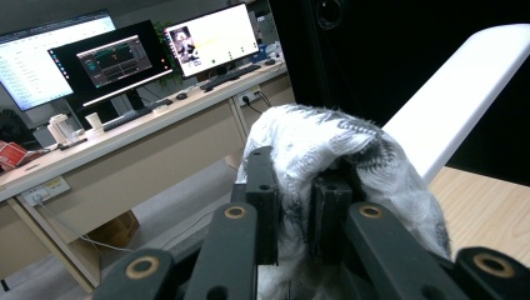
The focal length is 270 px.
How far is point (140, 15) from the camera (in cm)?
487.0
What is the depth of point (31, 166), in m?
1.35
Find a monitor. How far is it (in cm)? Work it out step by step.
Location: (210, 40)
Endpoints: (173, 53), (251, 27)
Apparent size = sqrt((251 - 173)^2 + (53 - 27)^2) = 82 px
Actual size ≈ 58.8 cm
Depth = focal length * actual size / apparent size = 270 * 58.8 / 82 = 193.6 cm
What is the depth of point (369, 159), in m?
0.08
